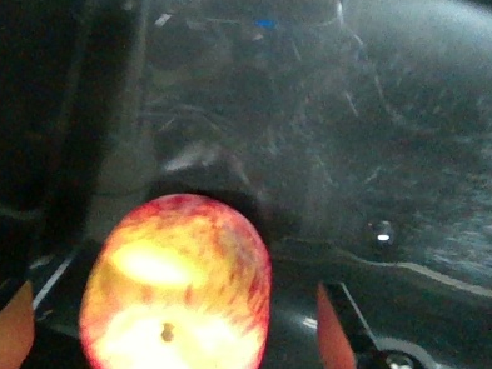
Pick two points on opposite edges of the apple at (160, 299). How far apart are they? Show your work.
True size ≈ 6.4 cm
Edge pixels: (88, 281), (266, 326)
Size in pixels = √((266 − 88)² + (326 − 281)²) = 184 px
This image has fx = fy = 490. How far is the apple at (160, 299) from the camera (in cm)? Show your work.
Distance = focal length × true size / size in pixels = 490 × 6.4 / 184 = 17.0 cm
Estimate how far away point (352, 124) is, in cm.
20.5
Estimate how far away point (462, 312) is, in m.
0.216
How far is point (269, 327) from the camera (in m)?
0.234
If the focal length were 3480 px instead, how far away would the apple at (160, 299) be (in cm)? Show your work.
Distance = focal length × true size / size in pixels = 3480 × 6.4 / 184 = 121.0 cm
